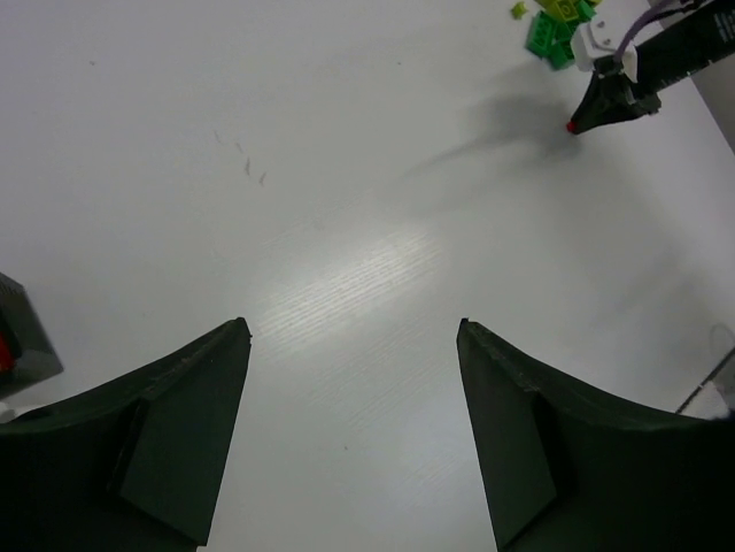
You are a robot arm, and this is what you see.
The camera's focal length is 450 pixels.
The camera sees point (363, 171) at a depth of 47 cm.
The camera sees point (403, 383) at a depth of 44 cm.
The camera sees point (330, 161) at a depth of 46 cm.
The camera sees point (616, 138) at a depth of 63 cm.
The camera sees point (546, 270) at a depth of 53 cm.
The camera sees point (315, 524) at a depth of 38 cm.
